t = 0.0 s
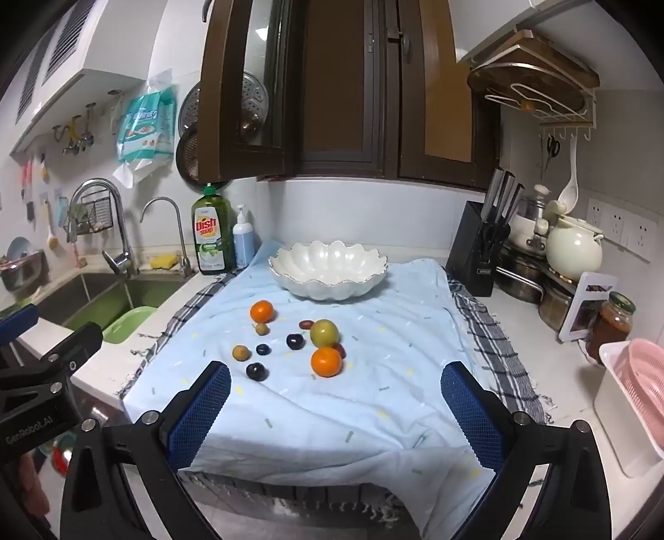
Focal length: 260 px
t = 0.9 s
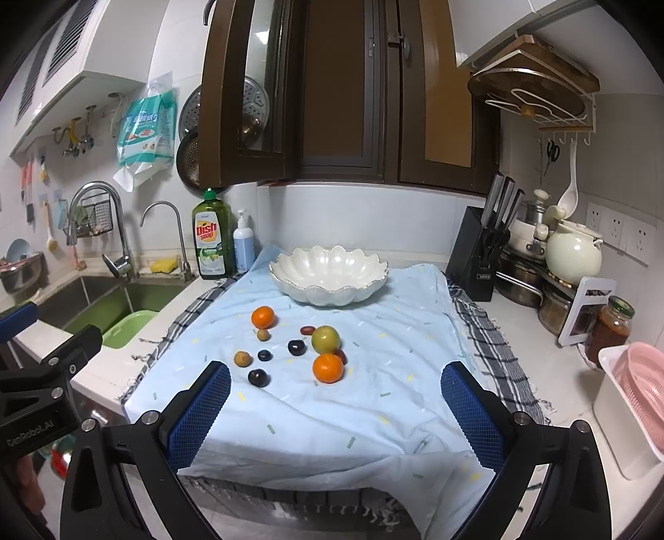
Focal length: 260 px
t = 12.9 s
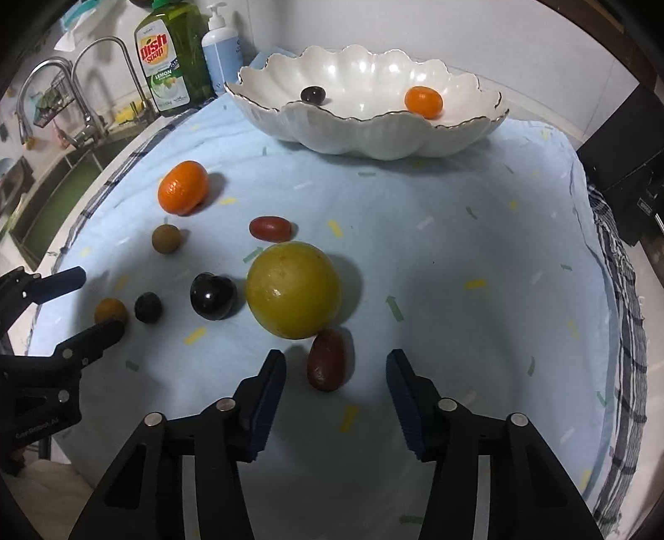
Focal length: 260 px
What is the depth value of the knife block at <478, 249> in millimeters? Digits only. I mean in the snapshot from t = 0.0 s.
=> 549
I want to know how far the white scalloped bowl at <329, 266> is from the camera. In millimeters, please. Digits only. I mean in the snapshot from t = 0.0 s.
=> 708
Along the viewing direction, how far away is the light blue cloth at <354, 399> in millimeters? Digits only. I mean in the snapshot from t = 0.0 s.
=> 305
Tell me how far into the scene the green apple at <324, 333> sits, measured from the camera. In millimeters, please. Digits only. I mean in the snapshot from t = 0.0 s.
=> 398
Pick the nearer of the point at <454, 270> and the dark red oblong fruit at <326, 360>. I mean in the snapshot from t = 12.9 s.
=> dark red oblong fruit at <326, 360>
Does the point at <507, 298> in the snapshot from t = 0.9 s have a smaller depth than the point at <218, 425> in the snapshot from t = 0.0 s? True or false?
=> false
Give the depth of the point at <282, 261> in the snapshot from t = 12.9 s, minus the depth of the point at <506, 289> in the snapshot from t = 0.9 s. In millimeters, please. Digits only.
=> -490
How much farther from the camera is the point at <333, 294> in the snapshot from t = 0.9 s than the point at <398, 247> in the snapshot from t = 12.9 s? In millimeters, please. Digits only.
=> 339
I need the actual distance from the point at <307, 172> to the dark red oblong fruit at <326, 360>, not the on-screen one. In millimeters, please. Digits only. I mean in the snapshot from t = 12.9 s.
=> 150
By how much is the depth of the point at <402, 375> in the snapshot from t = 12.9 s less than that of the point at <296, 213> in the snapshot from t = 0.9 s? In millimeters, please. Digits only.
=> 633
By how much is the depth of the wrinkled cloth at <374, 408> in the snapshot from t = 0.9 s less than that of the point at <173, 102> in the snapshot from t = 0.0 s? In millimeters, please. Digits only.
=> 277
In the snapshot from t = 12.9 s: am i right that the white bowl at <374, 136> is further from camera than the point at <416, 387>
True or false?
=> true
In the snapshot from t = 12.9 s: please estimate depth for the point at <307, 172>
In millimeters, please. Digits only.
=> 201
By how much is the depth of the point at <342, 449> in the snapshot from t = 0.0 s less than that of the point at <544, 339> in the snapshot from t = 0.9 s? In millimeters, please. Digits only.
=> 183
